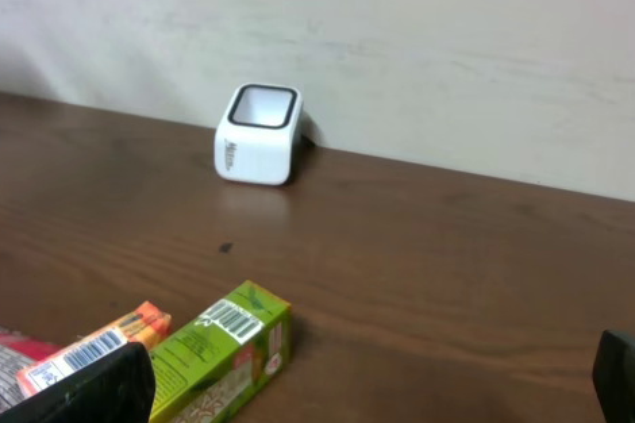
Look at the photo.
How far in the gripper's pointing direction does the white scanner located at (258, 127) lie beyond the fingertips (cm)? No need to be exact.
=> 41 centimeters.
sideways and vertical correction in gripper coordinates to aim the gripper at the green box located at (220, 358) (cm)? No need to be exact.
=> Left by 7 centimeters / down by 9 centimeters.
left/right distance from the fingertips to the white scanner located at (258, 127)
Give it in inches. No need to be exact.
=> Left by 5 inches.
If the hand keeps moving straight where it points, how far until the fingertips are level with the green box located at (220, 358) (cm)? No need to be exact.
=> 10 centimeters.
